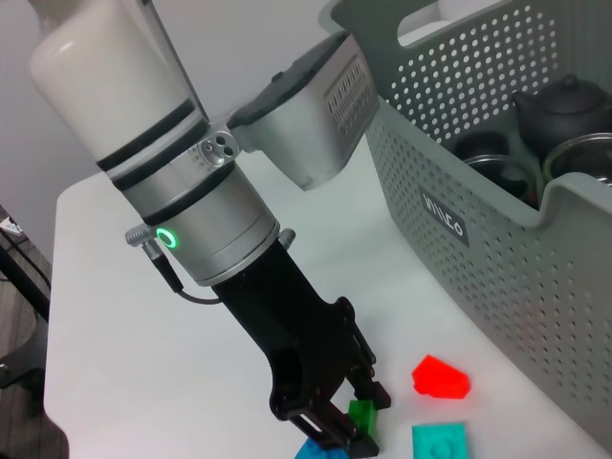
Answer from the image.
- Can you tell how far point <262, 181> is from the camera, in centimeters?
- approximately 64.5 cm
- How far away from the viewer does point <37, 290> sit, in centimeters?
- approximately 144.3 cm
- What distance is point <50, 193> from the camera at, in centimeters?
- approximately 88.0 cm
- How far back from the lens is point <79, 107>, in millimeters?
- approximately 254 mm
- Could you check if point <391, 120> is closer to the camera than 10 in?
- no
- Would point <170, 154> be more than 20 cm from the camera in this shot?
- yes
